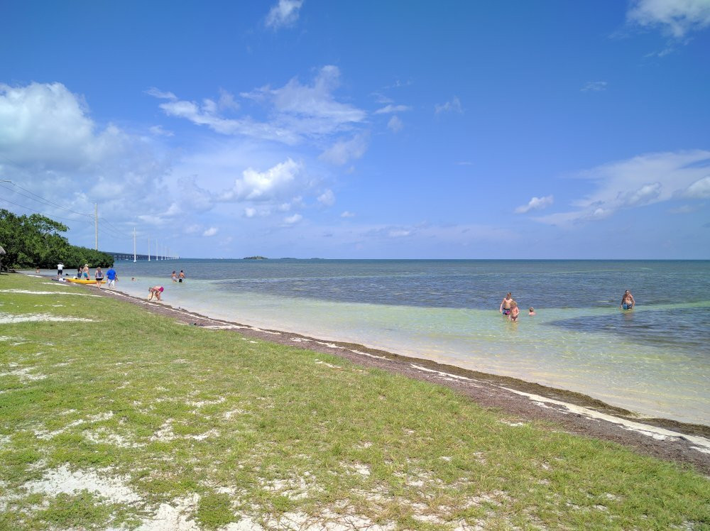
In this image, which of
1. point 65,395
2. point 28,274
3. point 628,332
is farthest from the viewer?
point 28,274

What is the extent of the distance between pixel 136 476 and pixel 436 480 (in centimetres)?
360

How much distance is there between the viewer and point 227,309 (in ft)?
98.5

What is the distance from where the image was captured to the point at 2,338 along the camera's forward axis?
1188 centimetres

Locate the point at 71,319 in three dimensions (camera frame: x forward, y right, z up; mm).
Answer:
(15805, -10415, -1968)

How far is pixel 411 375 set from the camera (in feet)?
37.2

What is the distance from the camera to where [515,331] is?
21734 millimetres

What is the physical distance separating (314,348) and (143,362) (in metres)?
5.88

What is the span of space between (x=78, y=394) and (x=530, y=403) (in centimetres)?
890

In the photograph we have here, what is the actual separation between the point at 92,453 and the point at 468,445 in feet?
16.7

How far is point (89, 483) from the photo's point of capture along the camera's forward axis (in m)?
4.95

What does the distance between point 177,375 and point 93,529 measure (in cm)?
509

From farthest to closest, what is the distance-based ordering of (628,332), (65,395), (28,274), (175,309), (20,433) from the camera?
1. (28,274)
2. (175,309)
3. (628,332)
4. (65,395)
5. (20,433)

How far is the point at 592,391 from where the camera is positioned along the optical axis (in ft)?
37.7

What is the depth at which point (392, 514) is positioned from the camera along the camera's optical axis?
14.9 feet

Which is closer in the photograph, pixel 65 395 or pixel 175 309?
pixel 65 395

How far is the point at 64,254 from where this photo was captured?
73125mm

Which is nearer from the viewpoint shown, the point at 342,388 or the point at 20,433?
the point at 20,433

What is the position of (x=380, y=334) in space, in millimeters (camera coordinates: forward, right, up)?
(20797, 1218, -3311)

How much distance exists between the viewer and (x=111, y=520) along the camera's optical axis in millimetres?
4348

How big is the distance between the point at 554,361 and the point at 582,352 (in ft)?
7.96

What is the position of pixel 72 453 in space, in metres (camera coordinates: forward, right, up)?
(5.52, -3.63, -2.41)
